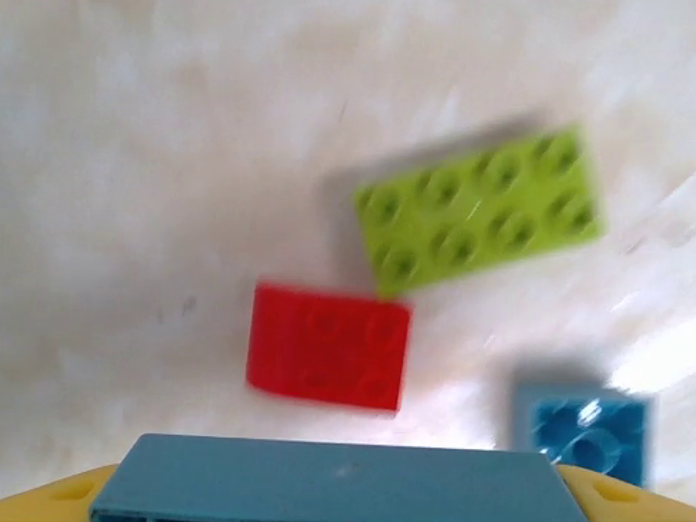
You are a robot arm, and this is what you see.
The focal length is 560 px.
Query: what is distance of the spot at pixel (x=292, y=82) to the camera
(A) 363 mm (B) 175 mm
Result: B
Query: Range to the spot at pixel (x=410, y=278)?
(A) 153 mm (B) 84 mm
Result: A
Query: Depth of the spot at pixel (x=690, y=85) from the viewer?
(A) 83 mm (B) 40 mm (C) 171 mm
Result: C
